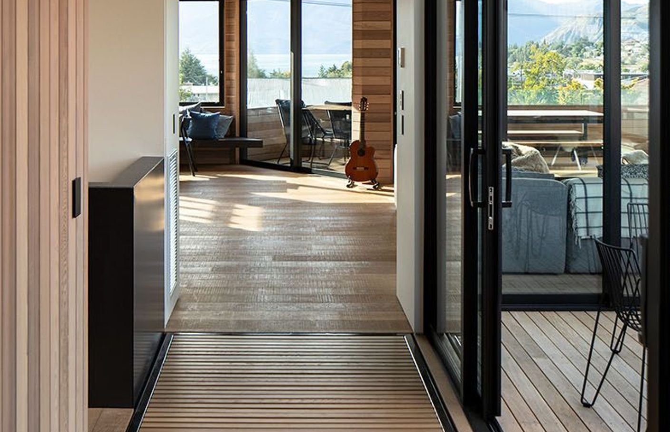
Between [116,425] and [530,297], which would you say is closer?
[116,425]

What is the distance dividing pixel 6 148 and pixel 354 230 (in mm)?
6265

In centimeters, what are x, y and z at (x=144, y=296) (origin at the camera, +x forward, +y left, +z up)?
(418, 86, -36)

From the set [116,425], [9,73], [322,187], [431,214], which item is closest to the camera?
[9,73]

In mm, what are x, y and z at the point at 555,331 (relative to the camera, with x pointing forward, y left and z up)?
(5402, -1233, -642)

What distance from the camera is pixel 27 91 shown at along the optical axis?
2243 millimetres

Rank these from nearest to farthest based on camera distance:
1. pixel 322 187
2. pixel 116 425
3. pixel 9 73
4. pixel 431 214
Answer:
pixel 9 73
pixel 116 425
pixel 431 214
pixel 322 187

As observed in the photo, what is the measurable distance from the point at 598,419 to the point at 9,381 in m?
2.64

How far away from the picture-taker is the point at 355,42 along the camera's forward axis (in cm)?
1169

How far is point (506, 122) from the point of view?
17.9ft

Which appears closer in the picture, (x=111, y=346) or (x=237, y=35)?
(x=111, y=346)

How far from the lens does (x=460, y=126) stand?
165 inches

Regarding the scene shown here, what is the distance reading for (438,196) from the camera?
4944 millimetres

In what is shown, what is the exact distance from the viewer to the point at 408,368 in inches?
181

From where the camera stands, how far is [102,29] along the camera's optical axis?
5072 mm

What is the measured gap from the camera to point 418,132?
16.9 ft

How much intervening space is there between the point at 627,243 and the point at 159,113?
2762mm

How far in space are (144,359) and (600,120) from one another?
10.1ft

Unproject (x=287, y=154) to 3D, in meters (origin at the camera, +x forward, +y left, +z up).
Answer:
(12.99, 0.67, 0.86)

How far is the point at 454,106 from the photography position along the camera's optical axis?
4358 mm

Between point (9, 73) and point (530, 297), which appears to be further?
point (530, 297)

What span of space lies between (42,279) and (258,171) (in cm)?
1027

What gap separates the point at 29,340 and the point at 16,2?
2.71ft
